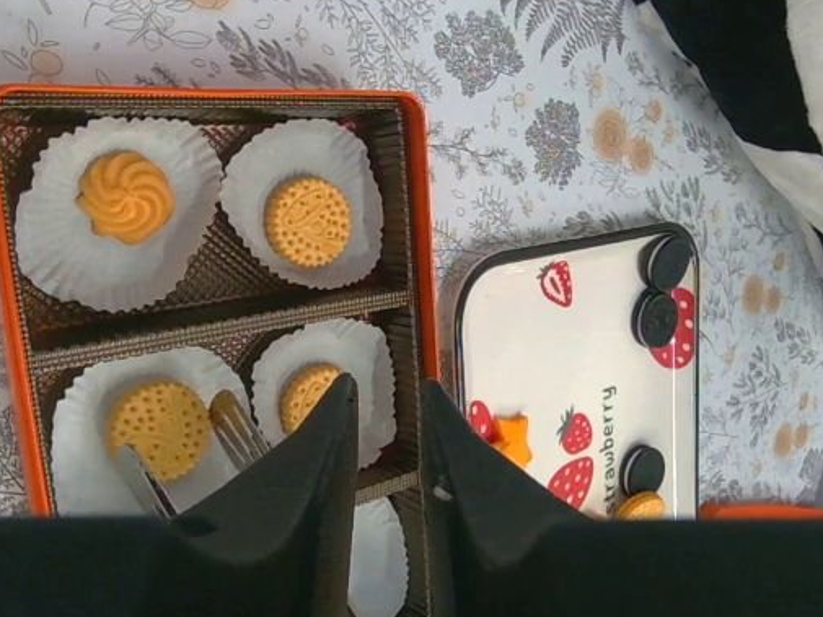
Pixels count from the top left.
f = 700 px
Would pushing the white paper cup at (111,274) toward the gripper mean moving it rightward in the camera's view?
A. yes
B. no
A
Counting pixel rows from the top of the image, which of the round golden cookie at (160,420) or the white paper cup has the lower row index?
A. the round golden cookie
B. the white paper cup
B
If you swept your eyes down from the top edge of the picture, which of the white paper cup or the round golden cookie would you come to first?
A. the round golden cookie
B. the white paper cup
B
If the camera swivels sideways, in which direction, left or right, is the white paper cup lost before it is ever centred?
A. right
B. left
A
